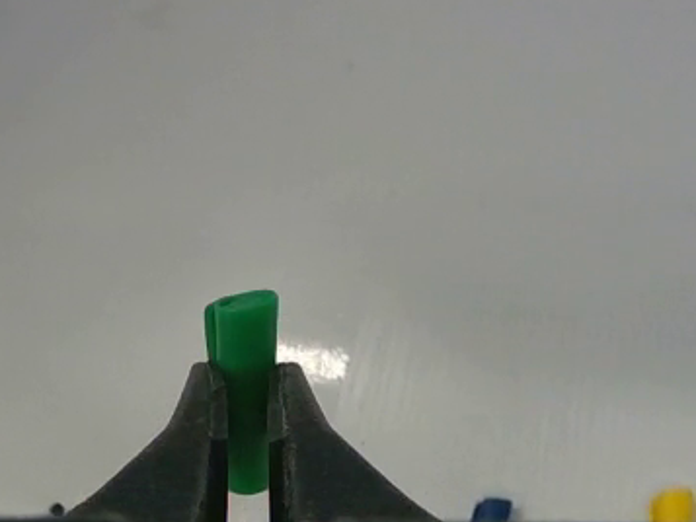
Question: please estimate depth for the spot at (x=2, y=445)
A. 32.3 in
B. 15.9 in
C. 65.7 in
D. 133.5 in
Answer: B

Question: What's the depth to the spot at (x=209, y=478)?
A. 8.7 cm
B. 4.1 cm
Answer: A

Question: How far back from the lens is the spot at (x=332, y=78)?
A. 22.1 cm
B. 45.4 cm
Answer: B

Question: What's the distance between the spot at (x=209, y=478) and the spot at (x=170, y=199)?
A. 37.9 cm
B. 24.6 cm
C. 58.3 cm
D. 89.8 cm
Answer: A

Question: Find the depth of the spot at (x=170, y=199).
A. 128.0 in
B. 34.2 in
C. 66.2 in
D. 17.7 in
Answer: D

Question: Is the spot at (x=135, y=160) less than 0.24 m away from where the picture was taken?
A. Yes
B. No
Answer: B

